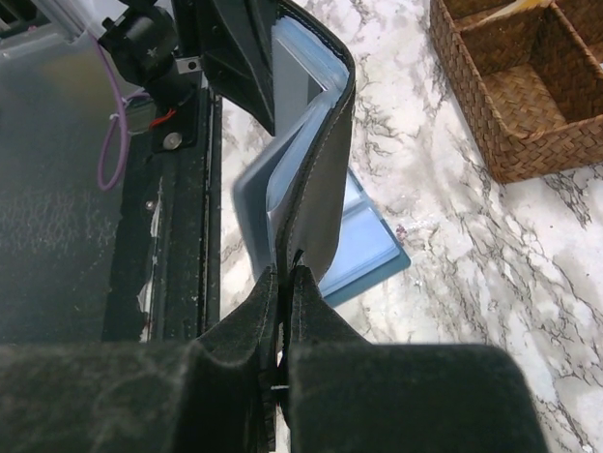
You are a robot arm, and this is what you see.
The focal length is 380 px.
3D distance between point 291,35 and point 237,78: 3.8 inches
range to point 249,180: 5.0 inches
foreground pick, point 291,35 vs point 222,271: point 291,35
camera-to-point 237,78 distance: 10.1 inches
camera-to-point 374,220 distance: 15.9 inches
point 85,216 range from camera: 21.2 inches
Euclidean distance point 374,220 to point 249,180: 11.5 inches
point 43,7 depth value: 27.2 inches
